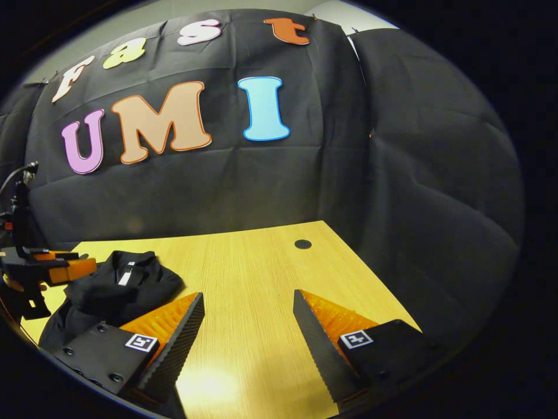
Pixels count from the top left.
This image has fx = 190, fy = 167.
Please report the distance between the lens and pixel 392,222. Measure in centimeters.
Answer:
73.6 cm from the camera.
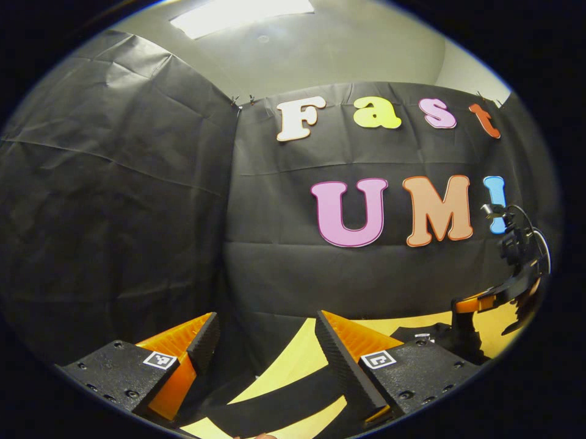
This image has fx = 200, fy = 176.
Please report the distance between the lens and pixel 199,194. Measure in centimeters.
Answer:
68.1 cm from the camera.
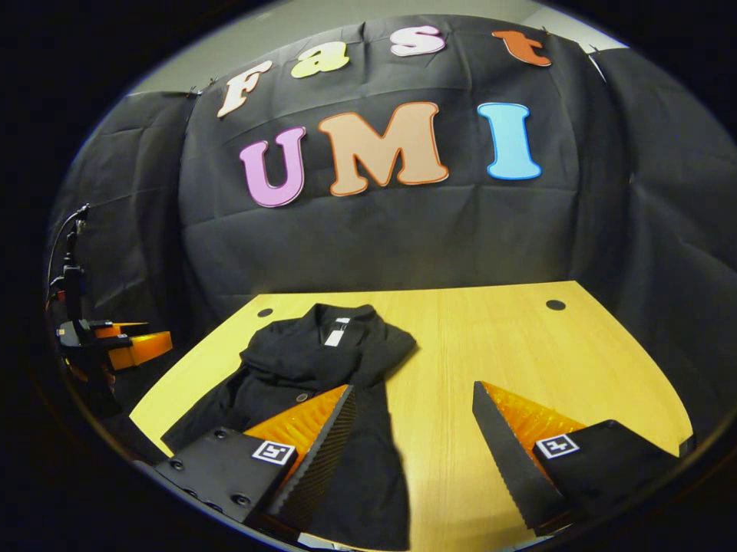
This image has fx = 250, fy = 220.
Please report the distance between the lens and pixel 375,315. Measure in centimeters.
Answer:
59.9 cm from the camera.
